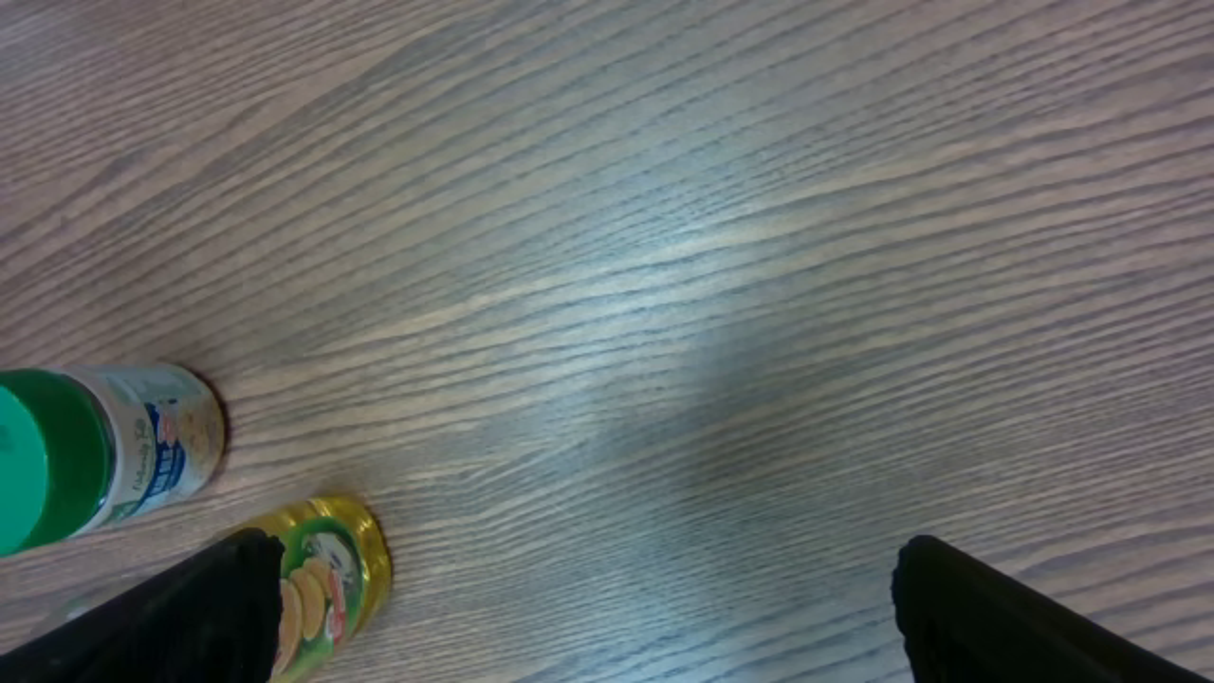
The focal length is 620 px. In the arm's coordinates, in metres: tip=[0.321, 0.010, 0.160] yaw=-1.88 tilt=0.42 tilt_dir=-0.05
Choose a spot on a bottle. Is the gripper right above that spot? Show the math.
Bottle: pixel (110, 429)
Where the gripper would land: (648, 413)
Offset right in the picture ≈ -0.199 m
Offset up in the picture ≈ -0.004 m
Picture right, in the arm's axes = (cos(yaw), sin(yaw)) = (cos(-1.88), sin(-1.88)) = (-0.304, -0.953)
Picture up, in the arm's axes = (-sin(yaw), cos(yaw)) = (0.953, -0.304)
Move = offset right × picture right + offset up × picture up = -0.199 × (-0.304, -0.953) + (-0.004) × (0.953, -0.304) = (0.057, 0.191) m
Target = tip + move = (0.321, 0.010) + (0.057, 0.191) = (0.378, 0.201) m
Length of the move = √(0.057² + 0.191²) = 0.199 m
Lined up (within 0.02 m)? 0.199 ≥ 0.02, so no
